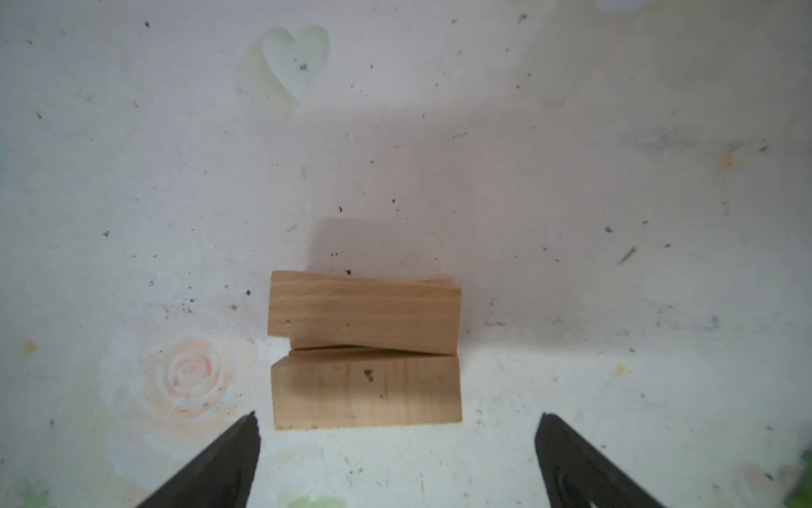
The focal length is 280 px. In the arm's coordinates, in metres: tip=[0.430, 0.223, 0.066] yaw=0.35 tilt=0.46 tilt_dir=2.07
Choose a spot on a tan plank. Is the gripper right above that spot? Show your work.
Tan plank: at (334, 388)
Going straight down, the gripper lands at: (399, 405)
Error right in the picture ≈ -0.025 m
Error up in the picture ≈ 0.006 m
Picture right, in the arm's axes = (cos(yaw), sin(yaw)) = (cos(0.35), sin(0.35)) = (0.939, 0.343)
Picture up, in the arm's axes = (-sin(yaw), cos(yaw)) = (-0.343, 0.939)
Move = error right · picture right + error up · picture up = -0.025 · (0.939, 0.343) + 0.006 · (-0.343, 0.939) = (-0.026, -0.003) m
Goal = tip + move = (0.430, 0.223) + (-0.026, -0.003) = (0.404, 0.220) m
Length of the move = √((-0.026)² + (-0.003)²) = 0.026 m
Lined up (within 0.02 m)? 0.026 ≥ 0.02, so no
